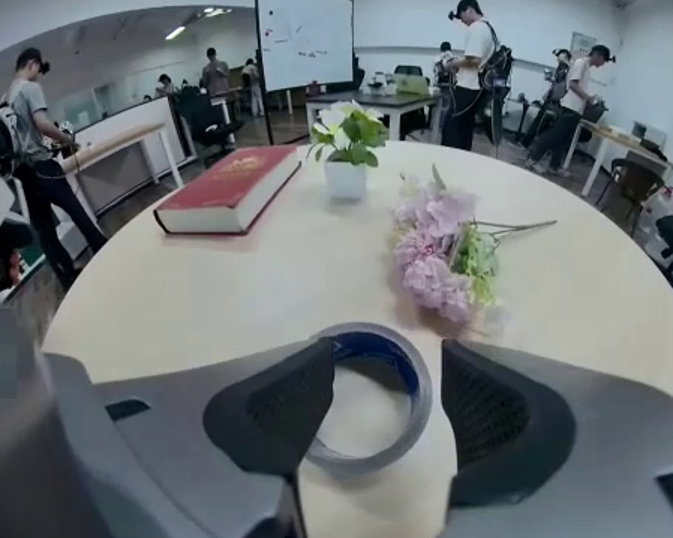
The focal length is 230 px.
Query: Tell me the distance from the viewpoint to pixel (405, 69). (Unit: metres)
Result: 1.99
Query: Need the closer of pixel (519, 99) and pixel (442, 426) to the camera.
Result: pixel (442, 426)
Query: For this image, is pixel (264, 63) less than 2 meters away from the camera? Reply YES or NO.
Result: YES
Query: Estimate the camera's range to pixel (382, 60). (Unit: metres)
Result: 3.27
